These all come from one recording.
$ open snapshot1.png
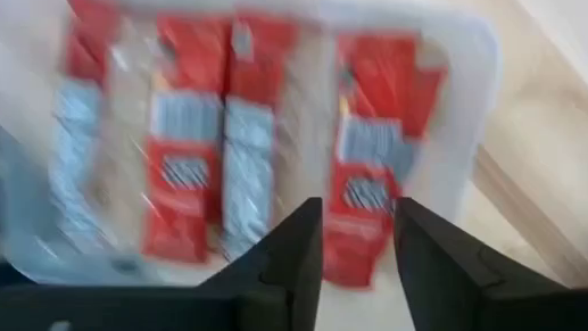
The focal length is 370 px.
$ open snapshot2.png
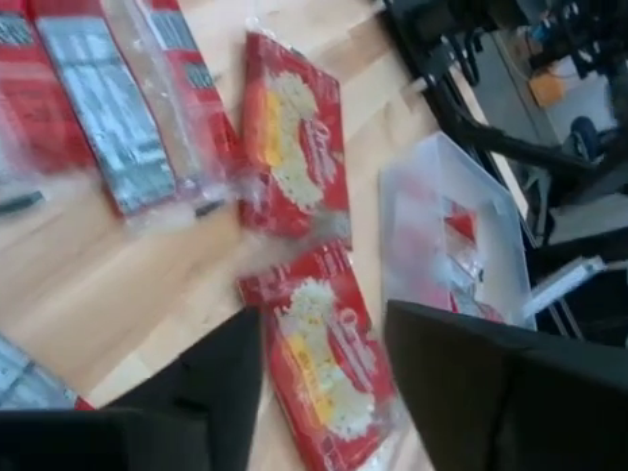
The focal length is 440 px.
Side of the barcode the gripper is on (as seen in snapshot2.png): right
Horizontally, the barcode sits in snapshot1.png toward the left.
